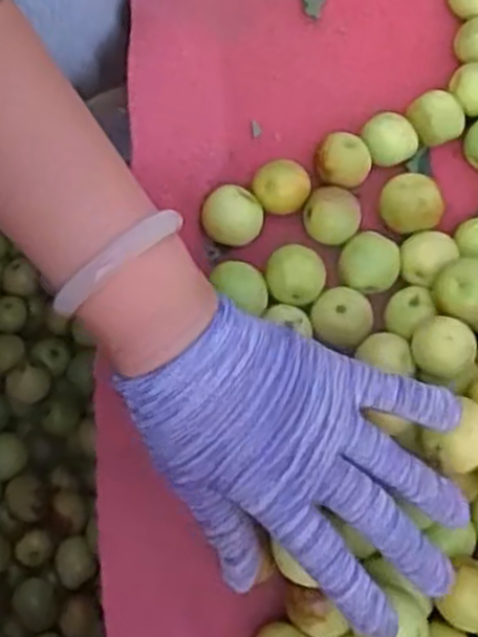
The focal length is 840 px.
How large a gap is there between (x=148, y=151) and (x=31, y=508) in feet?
0.986

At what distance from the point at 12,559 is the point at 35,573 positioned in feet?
0.072

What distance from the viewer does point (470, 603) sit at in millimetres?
438

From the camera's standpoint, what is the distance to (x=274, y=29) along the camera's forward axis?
20.66 inches

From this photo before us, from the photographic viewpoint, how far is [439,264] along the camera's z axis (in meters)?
0.478

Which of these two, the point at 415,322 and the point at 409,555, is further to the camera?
the point at 415,322

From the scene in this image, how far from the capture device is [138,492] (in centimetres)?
46.4

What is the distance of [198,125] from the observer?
1.585 feet

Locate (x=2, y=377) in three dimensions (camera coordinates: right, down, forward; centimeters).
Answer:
(-18.5, 4.4, 65.4)

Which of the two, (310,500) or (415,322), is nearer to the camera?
(310,500)

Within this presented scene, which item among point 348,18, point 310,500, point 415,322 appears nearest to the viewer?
point 310,500

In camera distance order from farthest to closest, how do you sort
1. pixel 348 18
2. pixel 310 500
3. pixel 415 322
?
1. pixel 348 18
2. pixel 415 322
3. pixel 310 500

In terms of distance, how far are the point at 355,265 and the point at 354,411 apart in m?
0.100

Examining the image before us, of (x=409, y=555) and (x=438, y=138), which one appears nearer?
(x=409, y=555)

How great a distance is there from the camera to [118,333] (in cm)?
38.2

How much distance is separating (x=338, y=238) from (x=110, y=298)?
0.539 ft

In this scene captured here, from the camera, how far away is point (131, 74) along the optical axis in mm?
472

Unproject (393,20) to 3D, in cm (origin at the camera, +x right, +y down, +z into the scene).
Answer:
(10.2, -19.6, 53.7)

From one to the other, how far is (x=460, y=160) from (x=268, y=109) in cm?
12.1

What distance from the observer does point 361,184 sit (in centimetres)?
49.7

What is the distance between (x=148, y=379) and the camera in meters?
0.390

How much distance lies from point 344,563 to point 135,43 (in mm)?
300

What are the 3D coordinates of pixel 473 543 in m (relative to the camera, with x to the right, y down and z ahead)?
(0.114, 0.107, 0.461)
